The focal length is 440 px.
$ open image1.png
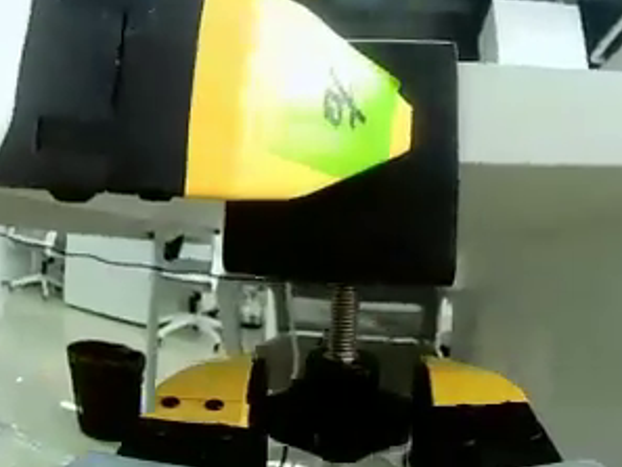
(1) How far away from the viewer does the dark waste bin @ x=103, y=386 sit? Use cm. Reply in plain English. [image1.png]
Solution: Seen from the camera, the dark waste bin @ x=103, y=386 lies at a depth of 121.8 cm.
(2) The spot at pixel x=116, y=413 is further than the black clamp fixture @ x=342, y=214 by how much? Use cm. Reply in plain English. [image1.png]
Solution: The depth offset of the spot at pixel x=116, y=413 relative to the black clamp fixture @ x=342, y=214 is 113.1 cm.
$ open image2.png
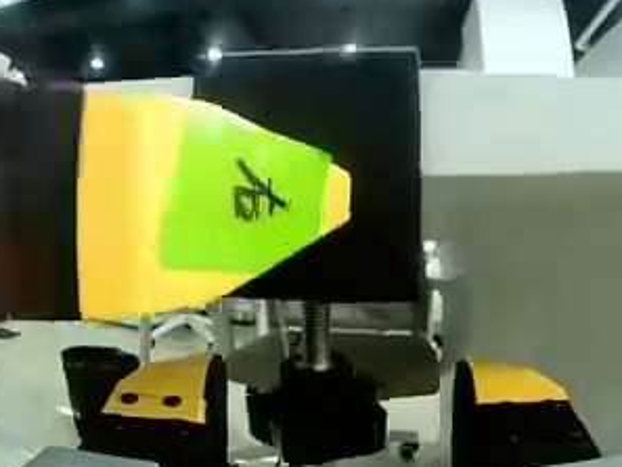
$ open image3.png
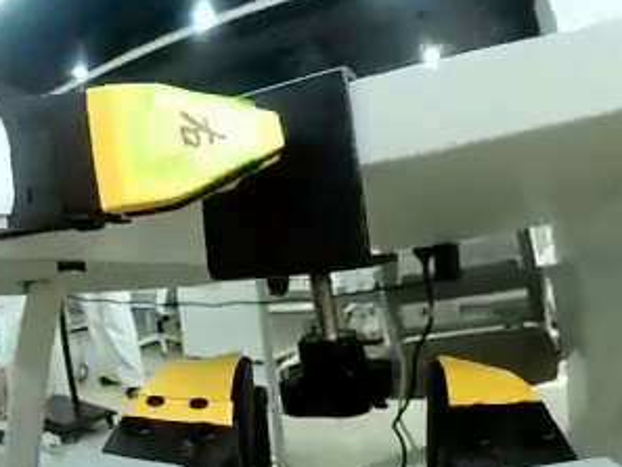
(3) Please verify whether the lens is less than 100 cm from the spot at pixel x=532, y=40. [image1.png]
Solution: no
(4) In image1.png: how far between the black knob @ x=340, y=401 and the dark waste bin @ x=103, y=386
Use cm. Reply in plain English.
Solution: The black knob @ x=340, y=401 and the dark waste bin @ x=103, y=386 are 136.5 cm apart.
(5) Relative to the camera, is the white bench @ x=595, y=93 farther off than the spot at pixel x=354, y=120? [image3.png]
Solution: no
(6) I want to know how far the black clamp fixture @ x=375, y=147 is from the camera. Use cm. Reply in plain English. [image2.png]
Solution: Seen from the camera, the black clamp fixture @ x=375, y=147 lies at a depth of 8.6 cm.
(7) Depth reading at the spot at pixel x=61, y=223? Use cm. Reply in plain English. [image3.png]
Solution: The range from the camera to the spot at pixel x=61, y=223 is 8.1 cm.
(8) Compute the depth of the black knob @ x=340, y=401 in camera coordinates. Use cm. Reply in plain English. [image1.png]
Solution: The black knob @ x=340, y=401 is at a depth of 10.6 cm.
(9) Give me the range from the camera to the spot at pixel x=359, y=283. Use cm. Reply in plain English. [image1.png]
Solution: The camera's distance to the spot at pixel x=359, y=283 comes out to 9.1 cm.
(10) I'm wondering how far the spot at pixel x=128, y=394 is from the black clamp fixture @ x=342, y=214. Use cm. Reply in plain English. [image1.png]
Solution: A straight line from the black clamp fixture @ x=342, y=214 to the spot at pixel x=128, y=394 would be 138.2 cm long.
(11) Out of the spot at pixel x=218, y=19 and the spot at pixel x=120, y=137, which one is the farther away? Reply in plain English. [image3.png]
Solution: Out of the spot at pixel x=218, y=19 and the spot at pixel x=120, y=137, the one further from the camera is the spot at pixel x=218, y=19.
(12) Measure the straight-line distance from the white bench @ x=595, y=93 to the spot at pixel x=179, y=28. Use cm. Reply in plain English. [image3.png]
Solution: The direct distance between the white bench @ x=595, y=93 and the spot at pixel x=179, y=28 works out to 417.6 cm.
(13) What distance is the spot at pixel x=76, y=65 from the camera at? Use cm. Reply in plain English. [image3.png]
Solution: The spot at pixel x=76, y=65 lies at roughly 394.7 cm from the camera.
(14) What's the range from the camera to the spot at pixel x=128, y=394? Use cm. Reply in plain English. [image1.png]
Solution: The z-distance from the camera to the spot at pixel x=128, y=394 is 123.5 cm.
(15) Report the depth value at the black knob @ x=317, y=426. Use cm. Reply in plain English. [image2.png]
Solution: The black knob @ x=317, y=426 has a depth from the camera of 10.8 cm.
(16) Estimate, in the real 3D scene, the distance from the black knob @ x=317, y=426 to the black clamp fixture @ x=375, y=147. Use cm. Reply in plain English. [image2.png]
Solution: The Euclidean distance from the black knob @ x=317, y=426 to the black clamp fixture @ x=375, y=147 measures 7.2 cm.
